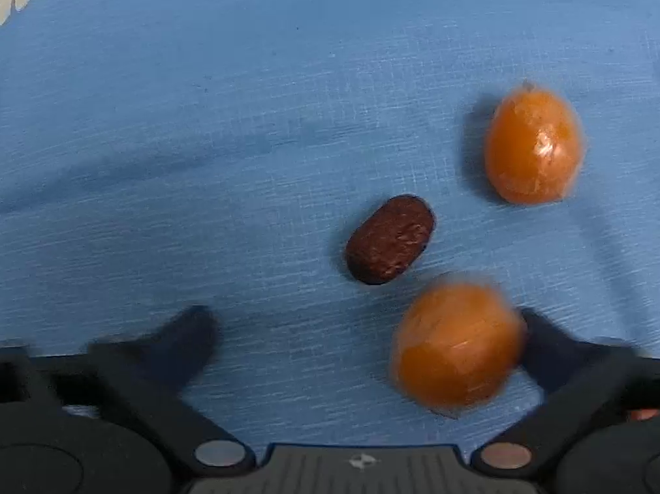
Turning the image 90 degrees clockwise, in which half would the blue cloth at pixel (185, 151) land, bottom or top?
top
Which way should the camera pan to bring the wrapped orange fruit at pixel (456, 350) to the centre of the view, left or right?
right
